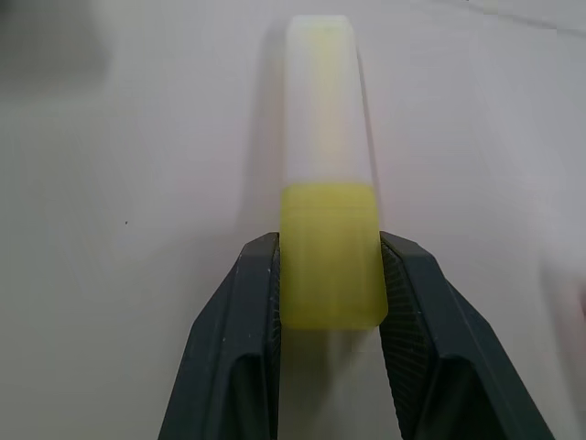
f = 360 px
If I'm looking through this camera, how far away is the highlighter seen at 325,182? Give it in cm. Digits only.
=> 9.6
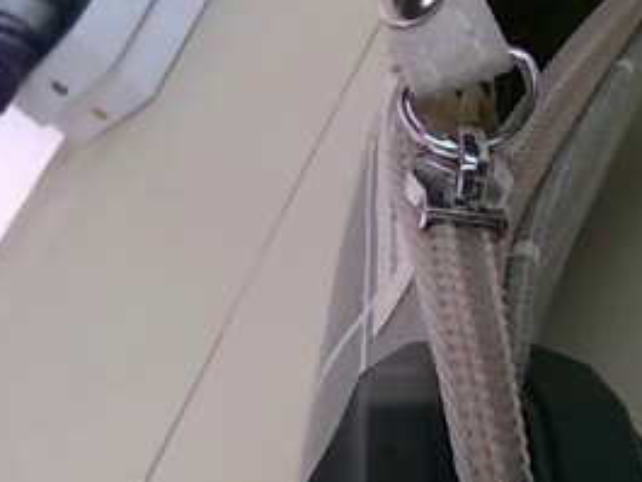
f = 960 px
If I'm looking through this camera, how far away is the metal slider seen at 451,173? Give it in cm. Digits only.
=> 8.1
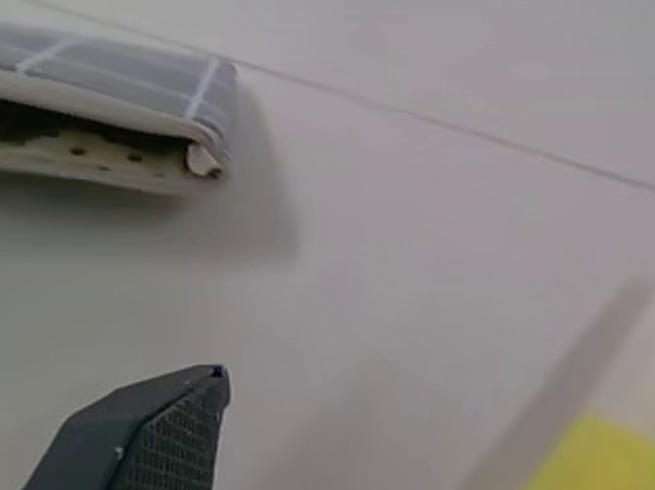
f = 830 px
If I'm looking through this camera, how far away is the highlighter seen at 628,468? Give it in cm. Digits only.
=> 14.4
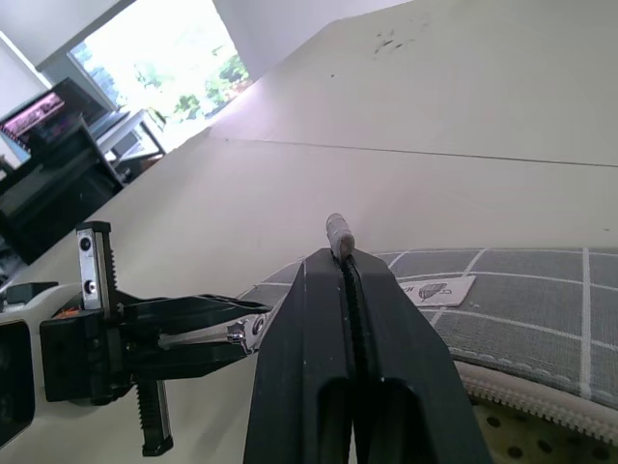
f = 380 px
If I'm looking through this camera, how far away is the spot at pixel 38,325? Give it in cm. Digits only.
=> 15.8
